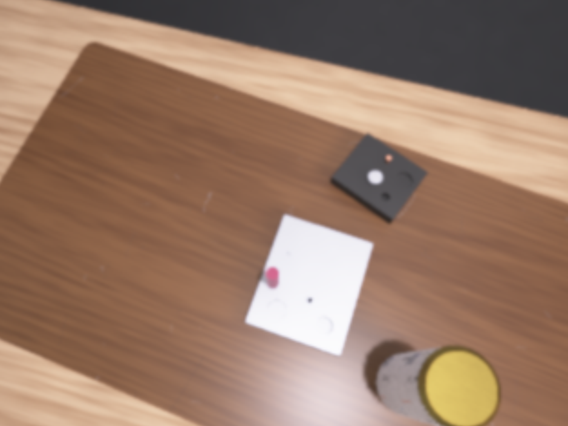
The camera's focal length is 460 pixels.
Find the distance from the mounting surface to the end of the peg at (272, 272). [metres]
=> 0.05 m
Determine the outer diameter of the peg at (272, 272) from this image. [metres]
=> 0.01 m
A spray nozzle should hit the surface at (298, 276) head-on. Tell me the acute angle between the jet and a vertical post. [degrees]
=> 0 deg
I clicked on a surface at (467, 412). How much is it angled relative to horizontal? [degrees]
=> 0 deg
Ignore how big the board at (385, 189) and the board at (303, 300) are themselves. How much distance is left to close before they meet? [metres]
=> 0.03 m
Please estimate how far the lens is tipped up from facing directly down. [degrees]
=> 20 deg
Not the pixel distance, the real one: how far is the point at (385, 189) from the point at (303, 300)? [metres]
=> 0.14 m
